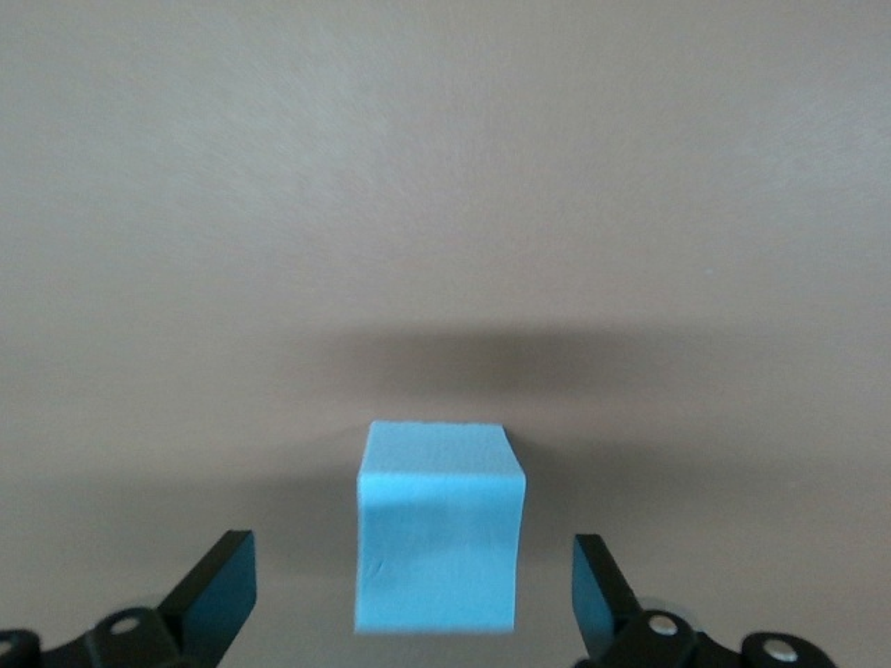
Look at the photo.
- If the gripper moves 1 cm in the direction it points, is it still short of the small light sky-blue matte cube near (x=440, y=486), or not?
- yes
